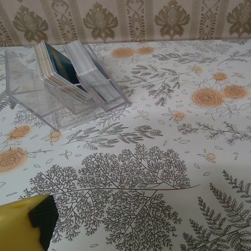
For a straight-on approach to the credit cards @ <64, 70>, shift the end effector 10.1 cm to the left and 3.1 cm up.
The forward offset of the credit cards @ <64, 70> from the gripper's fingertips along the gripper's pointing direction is 16.2 cm.
